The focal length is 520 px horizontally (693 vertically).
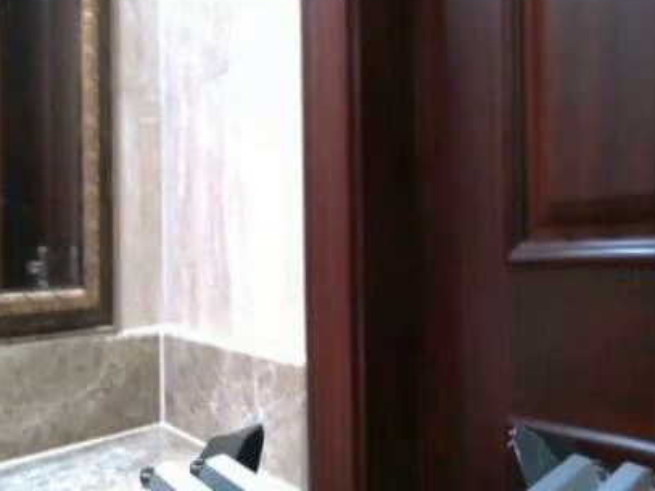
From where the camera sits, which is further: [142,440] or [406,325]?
[142,440]

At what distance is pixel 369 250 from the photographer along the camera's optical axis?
573mm

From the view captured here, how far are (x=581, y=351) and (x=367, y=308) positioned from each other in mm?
219

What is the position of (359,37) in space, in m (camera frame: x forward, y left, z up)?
(0.569, -0.035, 0.169)

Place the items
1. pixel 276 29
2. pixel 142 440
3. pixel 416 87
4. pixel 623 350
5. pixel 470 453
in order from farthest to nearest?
pixel 142 440 > pixel 276 29 > pixel 416 87 > pixel 470 453 > pixel 623 350

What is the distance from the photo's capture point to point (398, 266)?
60.2 cm

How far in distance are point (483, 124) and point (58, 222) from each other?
4.253 ft

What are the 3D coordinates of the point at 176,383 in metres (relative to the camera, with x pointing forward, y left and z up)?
(0.824, 0.234, -0.161)

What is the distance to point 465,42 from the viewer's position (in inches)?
22.83

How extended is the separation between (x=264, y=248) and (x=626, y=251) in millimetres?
422

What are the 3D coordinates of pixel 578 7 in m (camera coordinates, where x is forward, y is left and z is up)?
(0.489, -0.240, 0.171)

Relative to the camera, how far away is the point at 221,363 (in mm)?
734

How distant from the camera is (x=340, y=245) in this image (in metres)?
0.565

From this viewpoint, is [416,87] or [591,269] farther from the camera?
[416,87]

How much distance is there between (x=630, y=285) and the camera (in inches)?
17.81

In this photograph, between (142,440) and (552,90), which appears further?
(142,440)

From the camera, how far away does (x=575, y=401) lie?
1.596ft

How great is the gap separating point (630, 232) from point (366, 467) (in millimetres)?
319

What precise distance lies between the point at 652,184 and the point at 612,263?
0.062 meters

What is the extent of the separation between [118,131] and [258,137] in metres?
0.266

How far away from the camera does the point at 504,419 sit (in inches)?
21.23

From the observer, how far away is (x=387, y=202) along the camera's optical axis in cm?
59.2

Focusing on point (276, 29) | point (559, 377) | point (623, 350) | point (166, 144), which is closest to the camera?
point (623, 350)
